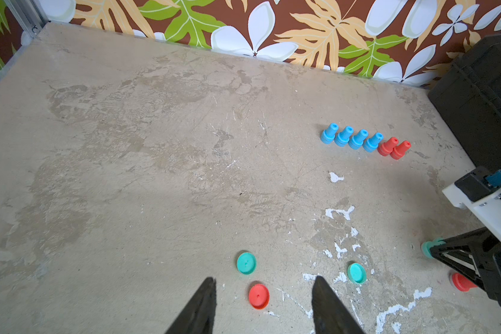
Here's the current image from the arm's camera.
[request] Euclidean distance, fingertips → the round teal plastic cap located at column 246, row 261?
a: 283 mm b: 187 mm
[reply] b
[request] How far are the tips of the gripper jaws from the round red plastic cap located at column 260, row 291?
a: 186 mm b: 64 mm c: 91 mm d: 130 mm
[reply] a
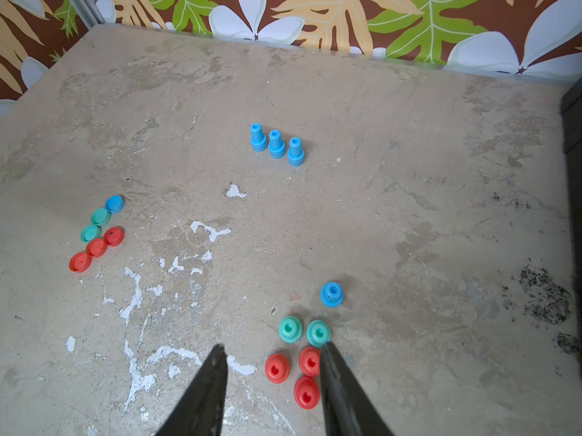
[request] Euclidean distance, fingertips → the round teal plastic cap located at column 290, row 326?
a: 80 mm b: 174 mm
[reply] b
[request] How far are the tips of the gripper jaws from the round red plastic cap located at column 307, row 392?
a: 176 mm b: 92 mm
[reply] a
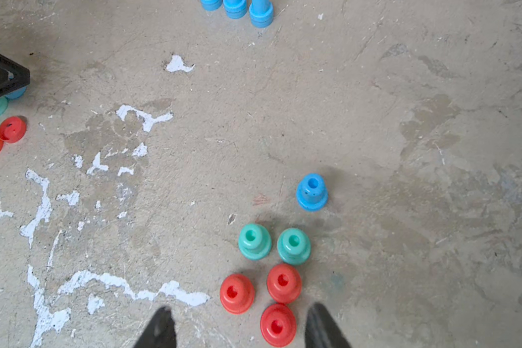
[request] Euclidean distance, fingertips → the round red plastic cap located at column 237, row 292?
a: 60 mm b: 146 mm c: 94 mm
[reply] b
